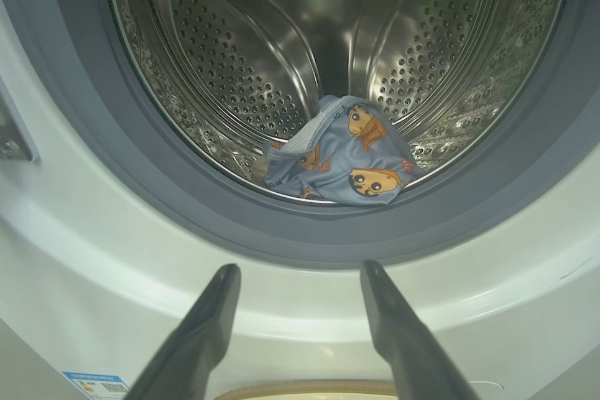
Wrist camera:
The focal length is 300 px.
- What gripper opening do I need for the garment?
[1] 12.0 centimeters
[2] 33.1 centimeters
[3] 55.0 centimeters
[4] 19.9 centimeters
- 1
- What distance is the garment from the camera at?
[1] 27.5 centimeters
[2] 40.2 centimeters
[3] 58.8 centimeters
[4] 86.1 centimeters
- 1
